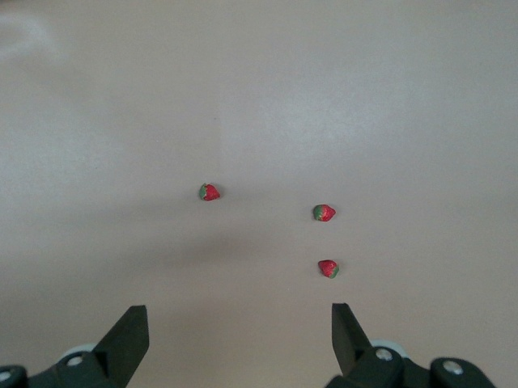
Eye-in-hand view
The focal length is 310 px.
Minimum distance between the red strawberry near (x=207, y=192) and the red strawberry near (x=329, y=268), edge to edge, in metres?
0.232m
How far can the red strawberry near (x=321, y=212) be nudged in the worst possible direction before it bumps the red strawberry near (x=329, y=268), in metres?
0.082m
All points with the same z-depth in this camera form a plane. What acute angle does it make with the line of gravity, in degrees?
81 deg
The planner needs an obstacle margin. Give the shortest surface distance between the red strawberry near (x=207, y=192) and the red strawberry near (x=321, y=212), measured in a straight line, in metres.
0.179m
